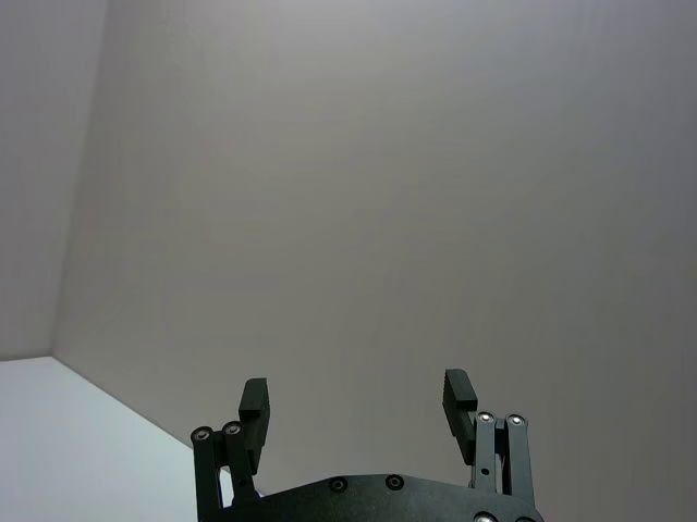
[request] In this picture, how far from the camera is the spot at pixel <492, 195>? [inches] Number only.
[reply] 15.3
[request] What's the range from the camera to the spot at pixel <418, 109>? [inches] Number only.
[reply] 16.7
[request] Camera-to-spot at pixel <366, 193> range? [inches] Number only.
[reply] 18.0
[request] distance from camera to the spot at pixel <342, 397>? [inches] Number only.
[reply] 18.4
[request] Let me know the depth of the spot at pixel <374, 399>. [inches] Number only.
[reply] 17.7
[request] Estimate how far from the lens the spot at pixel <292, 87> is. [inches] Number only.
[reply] 19.5
